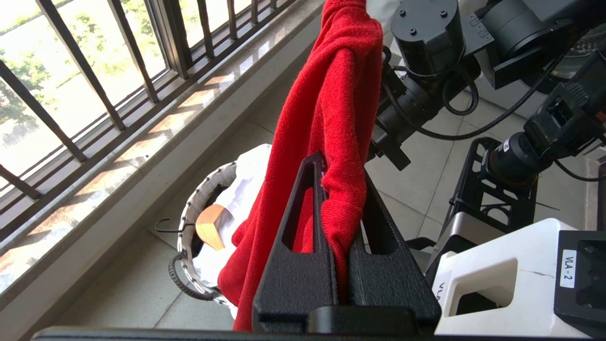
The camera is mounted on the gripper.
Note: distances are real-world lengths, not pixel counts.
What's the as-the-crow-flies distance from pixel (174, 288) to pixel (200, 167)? Around 44.9 cm
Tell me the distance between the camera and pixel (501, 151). Around 61.7 cm
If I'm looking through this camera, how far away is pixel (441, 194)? Around 127.9 cm
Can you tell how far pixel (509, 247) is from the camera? Around 38.3 cm
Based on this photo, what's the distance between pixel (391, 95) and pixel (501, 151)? Around 41.3 cm
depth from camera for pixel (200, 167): Around 119.9 cm
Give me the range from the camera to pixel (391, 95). Around 33.7 cm
